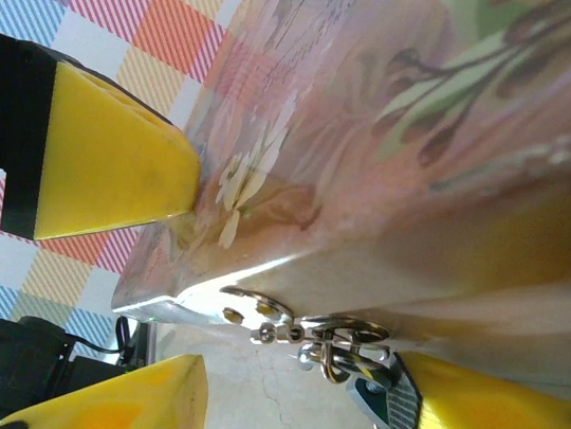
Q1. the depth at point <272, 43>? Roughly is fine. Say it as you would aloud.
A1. Eleven centimetres

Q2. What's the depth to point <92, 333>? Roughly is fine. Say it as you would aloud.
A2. Seventy-four centimetres

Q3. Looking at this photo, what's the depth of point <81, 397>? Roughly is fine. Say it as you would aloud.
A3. Seven centimetres

